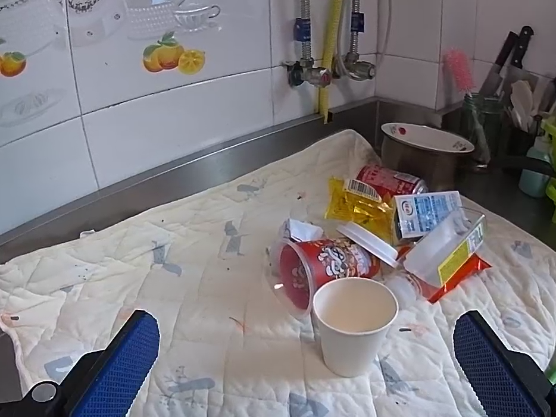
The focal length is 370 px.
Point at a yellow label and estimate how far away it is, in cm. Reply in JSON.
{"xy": [455, 262], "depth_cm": 41.7}
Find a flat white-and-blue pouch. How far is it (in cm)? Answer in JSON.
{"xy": [425, 213], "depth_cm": 50.3}
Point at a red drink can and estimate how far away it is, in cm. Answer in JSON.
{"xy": [390, 182], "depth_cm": 56.8}
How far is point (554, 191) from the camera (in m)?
0.55
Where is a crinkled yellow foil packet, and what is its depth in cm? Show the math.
Position in the image: (357, 204)
Endpoints: (329, 193), (394, 220)
Size in pixels = √((394 − 329)² + (220 − 193)²) = 70 px
Real size ≈ 9.6 cm
Distance = focal length × real size ÷ size in pixels = 370 × 9.6 ÷ 70 = 50.7 cm
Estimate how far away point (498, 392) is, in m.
0.08
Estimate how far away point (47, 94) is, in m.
0.34
